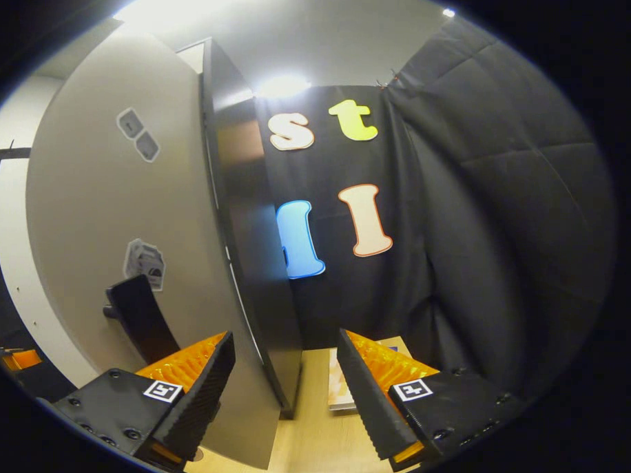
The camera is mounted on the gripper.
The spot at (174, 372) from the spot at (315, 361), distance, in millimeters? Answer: 784 millimeters
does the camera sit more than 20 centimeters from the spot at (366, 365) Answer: No
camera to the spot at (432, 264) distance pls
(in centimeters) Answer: 78.9 centimeters
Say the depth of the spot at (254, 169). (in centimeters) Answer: 43.7 centimeters
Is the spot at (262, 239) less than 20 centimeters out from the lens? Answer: No
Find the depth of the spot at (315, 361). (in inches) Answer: 27.6 inches
